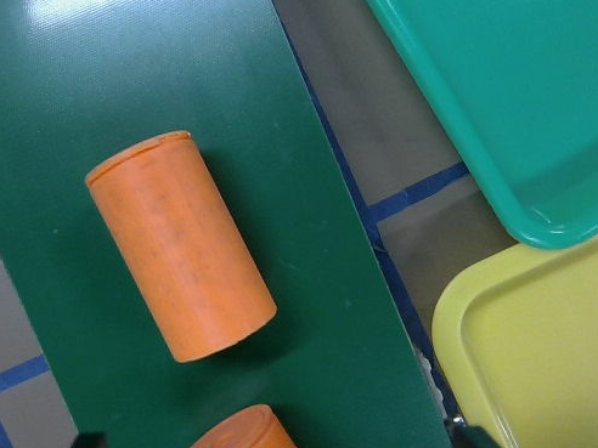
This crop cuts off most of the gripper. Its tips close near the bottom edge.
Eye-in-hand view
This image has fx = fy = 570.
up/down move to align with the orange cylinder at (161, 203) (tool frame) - 7 centimetres up
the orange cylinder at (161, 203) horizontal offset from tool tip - 4 centimetres to the left
